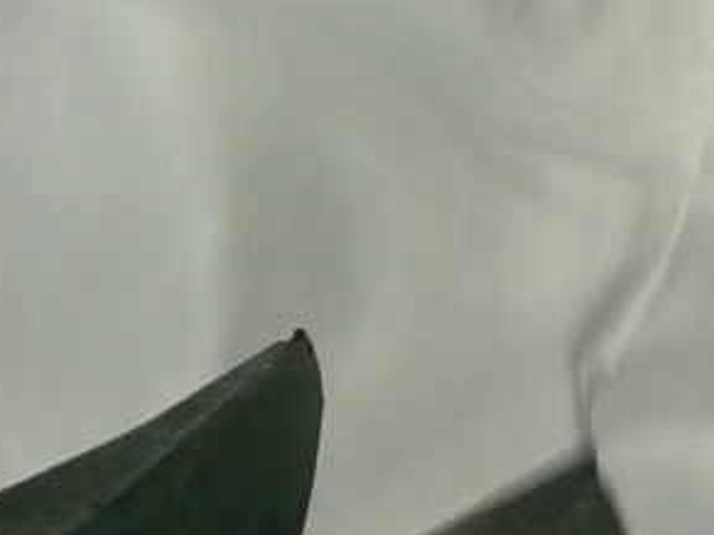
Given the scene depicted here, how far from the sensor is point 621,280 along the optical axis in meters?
0.259

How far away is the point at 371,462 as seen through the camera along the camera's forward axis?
0.842 feet

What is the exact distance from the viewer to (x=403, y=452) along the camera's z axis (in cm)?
25.7

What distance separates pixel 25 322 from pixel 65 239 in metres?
0.020

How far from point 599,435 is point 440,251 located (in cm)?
6.0

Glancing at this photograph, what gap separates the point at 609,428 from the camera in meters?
0.258

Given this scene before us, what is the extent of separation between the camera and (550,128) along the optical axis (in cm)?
26.0

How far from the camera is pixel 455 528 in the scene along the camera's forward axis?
25.7cm

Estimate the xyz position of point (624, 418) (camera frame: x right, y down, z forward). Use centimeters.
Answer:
(6.7, 3.8, 25.9)

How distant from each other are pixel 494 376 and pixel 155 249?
3.27 inches

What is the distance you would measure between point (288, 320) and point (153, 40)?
7.1 cm

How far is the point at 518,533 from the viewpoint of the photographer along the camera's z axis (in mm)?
257

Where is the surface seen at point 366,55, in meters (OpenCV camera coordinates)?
(0.003, -0.051, 0.259)

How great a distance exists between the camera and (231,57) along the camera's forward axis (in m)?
0.258

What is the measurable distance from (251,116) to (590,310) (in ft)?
0.305

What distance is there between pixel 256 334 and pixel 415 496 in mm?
53

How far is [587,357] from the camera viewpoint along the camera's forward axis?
25.9 centimetres

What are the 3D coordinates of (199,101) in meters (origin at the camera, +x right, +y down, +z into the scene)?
(-0.034, -0.038, 0.258)
